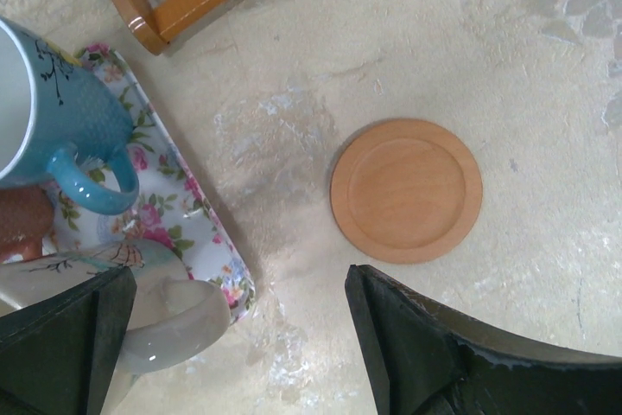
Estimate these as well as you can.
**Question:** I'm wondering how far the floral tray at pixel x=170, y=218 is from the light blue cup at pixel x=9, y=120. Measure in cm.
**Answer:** Looks like 11.4 cm.

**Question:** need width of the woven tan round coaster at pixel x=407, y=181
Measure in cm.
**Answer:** Just about 8.9 cm.

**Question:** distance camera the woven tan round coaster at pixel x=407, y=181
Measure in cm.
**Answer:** That's 22.9 cm.

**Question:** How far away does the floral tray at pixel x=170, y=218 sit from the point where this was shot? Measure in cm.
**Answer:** 26.3 cm or so.

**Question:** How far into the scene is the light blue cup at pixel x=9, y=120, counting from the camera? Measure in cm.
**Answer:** Roughly 22.4 cm from the viewpoint.

